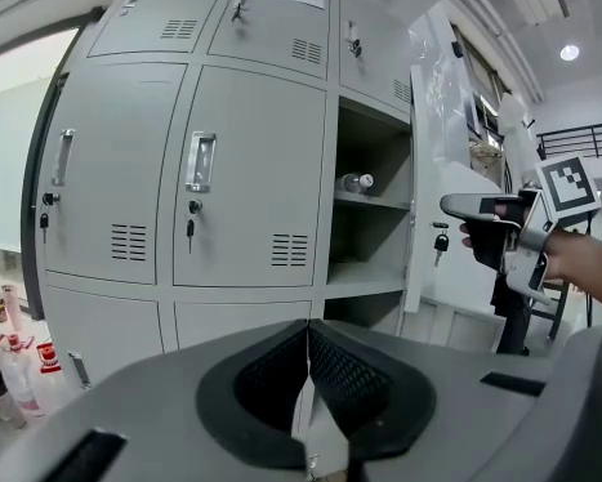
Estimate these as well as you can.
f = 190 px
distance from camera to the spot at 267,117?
Roughly 324 mm.
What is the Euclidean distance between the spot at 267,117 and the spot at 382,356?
Roughly 390 mm.
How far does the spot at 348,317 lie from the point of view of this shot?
Roughly 781 mm.
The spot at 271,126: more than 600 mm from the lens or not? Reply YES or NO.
NO.
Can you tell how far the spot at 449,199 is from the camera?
Roughly 221 mm.
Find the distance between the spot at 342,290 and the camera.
Roughly 414 mm.
